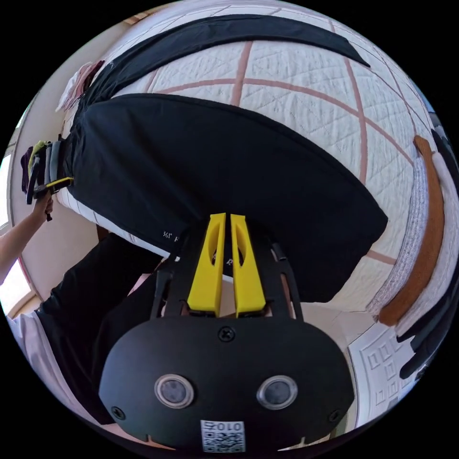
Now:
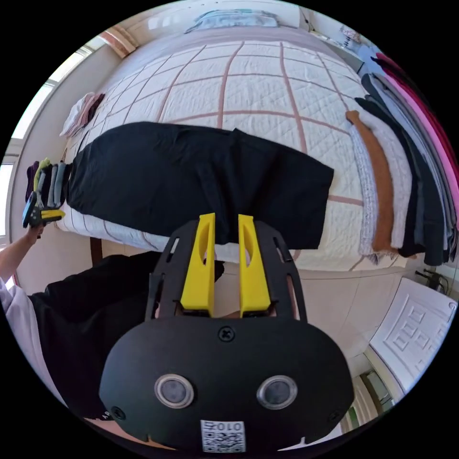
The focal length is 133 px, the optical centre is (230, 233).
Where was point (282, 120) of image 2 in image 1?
[341, 115]
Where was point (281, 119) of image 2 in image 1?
[339, 112]
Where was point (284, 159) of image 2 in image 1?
[331, 186]
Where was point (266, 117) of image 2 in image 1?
[317, 102]
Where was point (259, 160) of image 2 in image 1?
[293, 180]
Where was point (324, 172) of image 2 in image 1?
[376, 219]
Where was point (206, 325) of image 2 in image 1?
on the gripper
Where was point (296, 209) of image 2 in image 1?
[322, 262]
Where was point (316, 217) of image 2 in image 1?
[341, 274]
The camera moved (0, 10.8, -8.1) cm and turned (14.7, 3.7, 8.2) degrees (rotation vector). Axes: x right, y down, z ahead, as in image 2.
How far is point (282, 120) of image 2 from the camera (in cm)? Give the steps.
Match in image 1: (341, 115)
Lens distortion: too large to triangulate
Depth ≈ 22.1 cm
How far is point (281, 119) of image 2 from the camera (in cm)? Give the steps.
Match in image 1: (339, 112)
Lens distortion: too large to triangulate
Depth ≈ 22.1 cm
